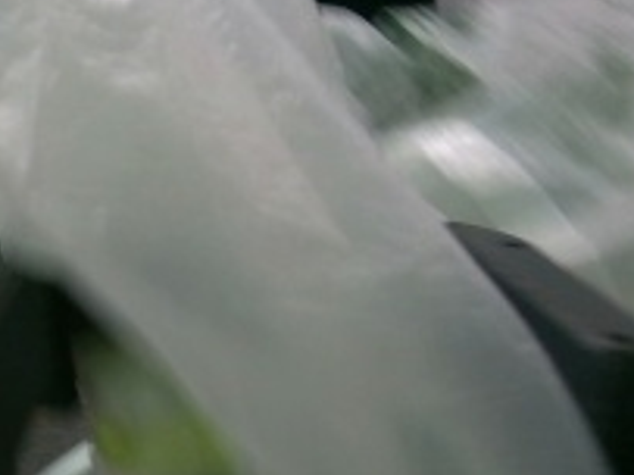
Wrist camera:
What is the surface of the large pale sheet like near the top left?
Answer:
It has soft wrinkles and shiny, whitish creases.
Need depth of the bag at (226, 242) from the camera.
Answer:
7cm
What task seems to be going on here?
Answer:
Possibly handling plastic bags, though it's too blurry to be sure.
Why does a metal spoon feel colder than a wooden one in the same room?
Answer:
Metal conducts heat away from your hand faster than wood does.
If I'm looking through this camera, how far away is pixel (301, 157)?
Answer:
8cm
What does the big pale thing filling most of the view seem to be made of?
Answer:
It looks like thin, cloudy see-through plastic.
